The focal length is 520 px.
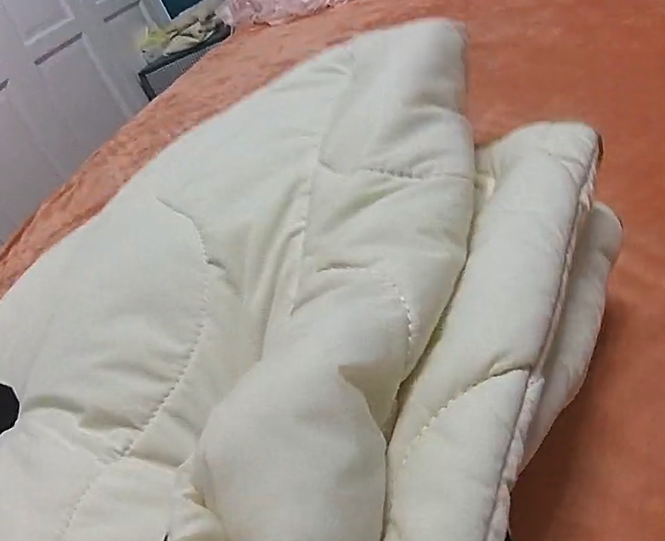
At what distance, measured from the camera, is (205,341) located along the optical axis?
0.429 feet

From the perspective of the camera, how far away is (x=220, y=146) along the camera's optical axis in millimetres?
181

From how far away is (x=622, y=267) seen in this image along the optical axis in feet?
0.71

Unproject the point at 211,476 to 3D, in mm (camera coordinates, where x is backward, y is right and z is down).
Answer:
(-79, -20, 33)

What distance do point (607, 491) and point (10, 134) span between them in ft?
5.10

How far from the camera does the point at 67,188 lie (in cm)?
70.2

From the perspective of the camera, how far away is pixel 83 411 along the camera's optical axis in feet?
0.45

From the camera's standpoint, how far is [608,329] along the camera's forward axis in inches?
7.69

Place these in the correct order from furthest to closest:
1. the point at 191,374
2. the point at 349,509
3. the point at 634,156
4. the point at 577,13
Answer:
the point at 577,13 → the point at 634,156 → the point at 191,374 → the point at 349,509

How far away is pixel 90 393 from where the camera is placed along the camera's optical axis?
13.7 centimetres

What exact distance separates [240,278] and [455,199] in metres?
0.06

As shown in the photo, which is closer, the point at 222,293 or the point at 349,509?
the point at 349,509

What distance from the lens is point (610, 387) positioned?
0.17 metres

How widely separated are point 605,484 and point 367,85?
15.0 cm

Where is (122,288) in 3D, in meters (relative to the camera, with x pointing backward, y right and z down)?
(-0.153, -0.064, 0.004)

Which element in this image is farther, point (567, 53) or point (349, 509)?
point (567, 53)

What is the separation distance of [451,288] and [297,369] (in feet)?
0.13

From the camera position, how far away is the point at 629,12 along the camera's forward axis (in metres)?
0.52

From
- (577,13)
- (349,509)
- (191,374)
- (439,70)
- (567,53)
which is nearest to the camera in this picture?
(349,509)

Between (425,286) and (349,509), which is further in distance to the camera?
(425,286)

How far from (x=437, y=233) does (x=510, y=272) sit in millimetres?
18

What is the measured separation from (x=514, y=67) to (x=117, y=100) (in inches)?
61.45

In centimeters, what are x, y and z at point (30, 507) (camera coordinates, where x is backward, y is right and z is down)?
(-12.3, -8.8, 6.5)
